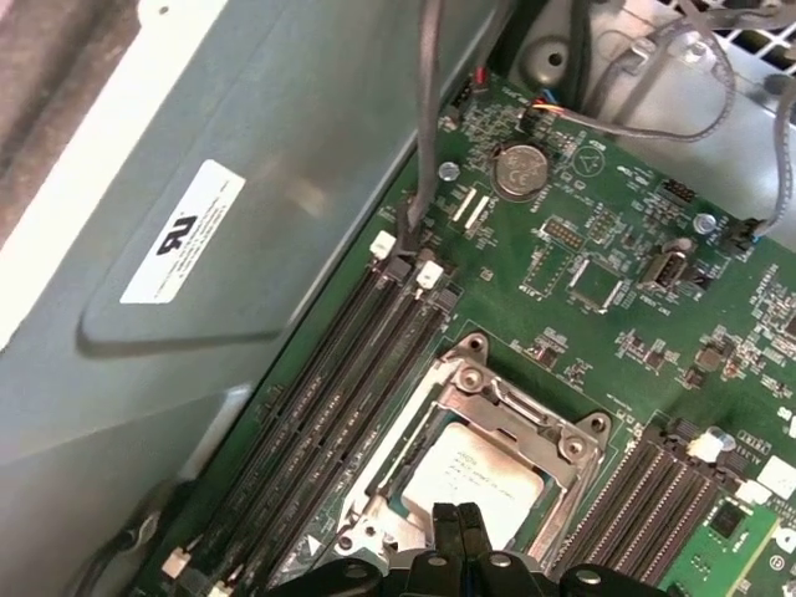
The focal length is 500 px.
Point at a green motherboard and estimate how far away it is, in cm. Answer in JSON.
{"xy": [623, 299], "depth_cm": 19.1}
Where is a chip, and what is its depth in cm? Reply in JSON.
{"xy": [730, 515], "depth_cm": 16.9}
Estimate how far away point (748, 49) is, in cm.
19.6
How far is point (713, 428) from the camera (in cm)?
18.6
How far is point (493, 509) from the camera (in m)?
0.18
